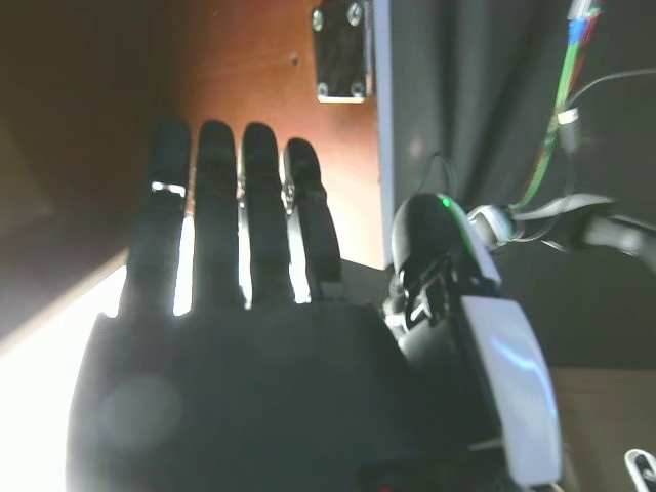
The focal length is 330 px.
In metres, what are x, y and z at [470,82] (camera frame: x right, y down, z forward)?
(0.303, -0.391, 0.684)

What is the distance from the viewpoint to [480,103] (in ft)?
2.298

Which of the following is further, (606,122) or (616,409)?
(616,409)

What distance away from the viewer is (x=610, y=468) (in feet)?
4.315

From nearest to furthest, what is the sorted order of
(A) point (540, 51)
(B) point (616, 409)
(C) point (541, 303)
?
(A) point (540, 51), (C) point (541, 303), (B) point (616, 409)

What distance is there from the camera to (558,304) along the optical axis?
0.891 metres

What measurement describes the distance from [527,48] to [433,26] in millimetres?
201

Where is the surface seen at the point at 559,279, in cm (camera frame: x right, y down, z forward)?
(61.6, 4.0, 85.5)

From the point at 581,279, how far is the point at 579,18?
70.2 cm

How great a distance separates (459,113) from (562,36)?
243 millimetres

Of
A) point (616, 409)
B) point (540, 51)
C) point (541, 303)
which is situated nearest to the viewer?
point (540, 51)

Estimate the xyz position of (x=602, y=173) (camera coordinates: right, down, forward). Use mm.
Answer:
(617, -205, 707)

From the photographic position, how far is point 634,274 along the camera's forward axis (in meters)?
0.818

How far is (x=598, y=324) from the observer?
902mm

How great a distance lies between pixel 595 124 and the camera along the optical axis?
66.6 centimetres

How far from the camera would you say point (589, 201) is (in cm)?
49.1

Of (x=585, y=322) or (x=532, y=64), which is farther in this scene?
(x=585, y=322)

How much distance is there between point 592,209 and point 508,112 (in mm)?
329

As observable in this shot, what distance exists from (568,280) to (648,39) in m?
0.554

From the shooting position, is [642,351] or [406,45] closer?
[406,45]

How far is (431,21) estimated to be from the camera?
64.1 cm

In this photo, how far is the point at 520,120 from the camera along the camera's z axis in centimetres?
70.7

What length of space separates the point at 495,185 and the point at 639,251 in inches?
14.76
